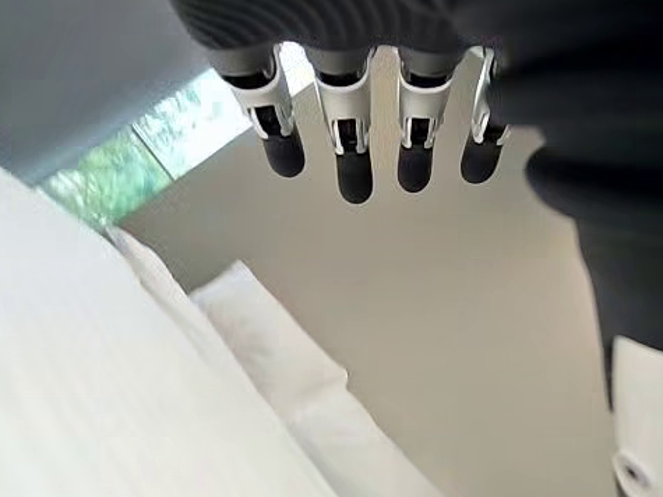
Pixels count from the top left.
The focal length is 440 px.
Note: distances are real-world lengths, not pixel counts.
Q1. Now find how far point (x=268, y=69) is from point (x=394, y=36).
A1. approx 3 inches

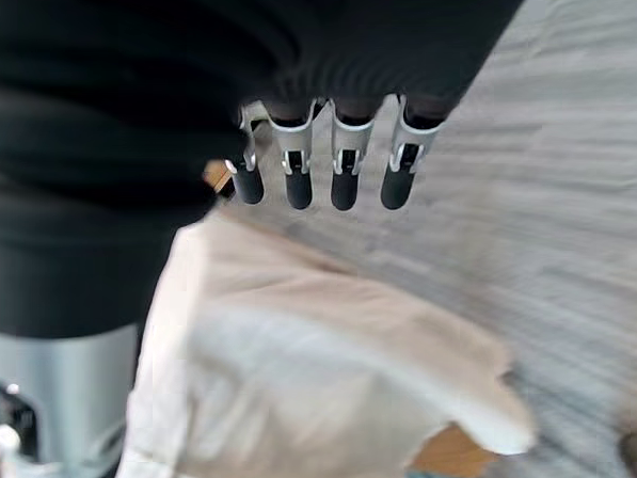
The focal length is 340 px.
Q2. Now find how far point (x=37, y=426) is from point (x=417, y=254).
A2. approx 31 inches

